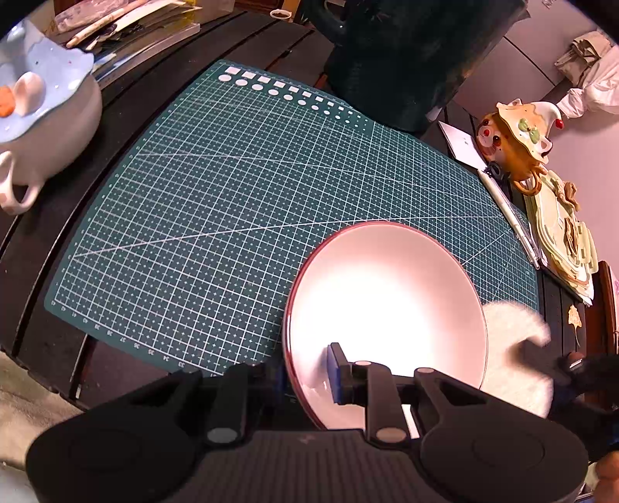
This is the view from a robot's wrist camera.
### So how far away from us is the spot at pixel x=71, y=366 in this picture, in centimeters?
Looks like 13.1 cm.

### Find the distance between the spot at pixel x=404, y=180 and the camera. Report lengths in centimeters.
It's about 25.4 cm away.

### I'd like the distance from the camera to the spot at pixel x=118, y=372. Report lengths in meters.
Its depth is about 0.142 m.

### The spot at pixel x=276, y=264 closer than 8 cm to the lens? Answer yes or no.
no

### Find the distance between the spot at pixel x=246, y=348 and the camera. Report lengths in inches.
Looks like 6.6 in.

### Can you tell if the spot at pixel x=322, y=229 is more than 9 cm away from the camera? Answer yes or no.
yes

